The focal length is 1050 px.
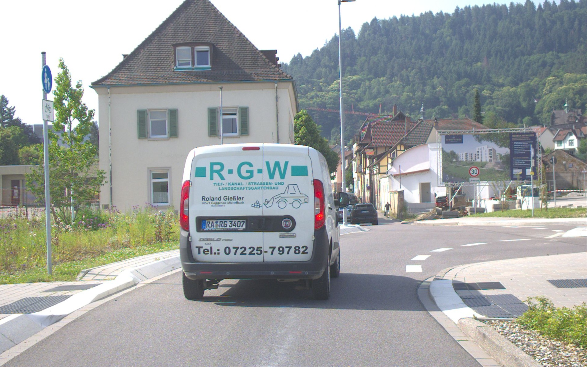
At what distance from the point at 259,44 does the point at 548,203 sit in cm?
1995

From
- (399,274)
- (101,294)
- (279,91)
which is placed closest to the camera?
(101,294)

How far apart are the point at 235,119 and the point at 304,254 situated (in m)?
57.2

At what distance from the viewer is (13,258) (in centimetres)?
1949

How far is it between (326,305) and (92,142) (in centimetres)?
2722

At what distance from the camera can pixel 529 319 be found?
965 cm

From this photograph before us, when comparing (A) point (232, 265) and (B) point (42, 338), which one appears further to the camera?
(A) point (232, 265)

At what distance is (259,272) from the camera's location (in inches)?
456

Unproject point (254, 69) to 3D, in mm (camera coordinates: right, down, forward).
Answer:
(-2201, -6509, 62472)

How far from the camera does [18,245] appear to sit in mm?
21707

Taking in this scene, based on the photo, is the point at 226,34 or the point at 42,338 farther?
the point at 226,34

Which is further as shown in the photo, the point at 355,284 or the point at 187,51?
the point at 187,51

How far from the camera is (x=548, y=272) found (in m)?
14.6

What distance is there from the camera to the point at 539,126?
219 feet

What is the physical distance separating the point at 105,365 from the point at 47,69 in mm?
7769

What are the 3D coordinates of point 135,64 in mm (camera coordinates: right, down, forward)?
(-9419, -6886, 63181)

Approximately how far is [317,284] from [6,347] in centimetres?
421

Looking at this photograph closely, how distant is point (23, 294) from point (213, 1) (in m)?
53.8

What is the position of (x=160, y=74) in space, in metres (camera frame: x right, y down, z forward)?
(-7.82, -6.26, 62.51)

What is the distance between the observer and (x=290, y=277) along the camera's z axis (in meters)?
11.5

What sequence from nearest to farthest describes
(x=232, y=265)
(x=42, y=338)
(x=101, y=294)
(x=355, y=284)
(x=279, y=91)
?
(x=42, y=338), (x=232, y=265), (x=101, y=294), (x=355, y=284), (x=279, y=91)

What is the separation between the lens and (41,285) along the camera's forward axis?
14370 millimetres

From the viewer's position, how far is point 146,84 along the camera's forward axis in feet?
204
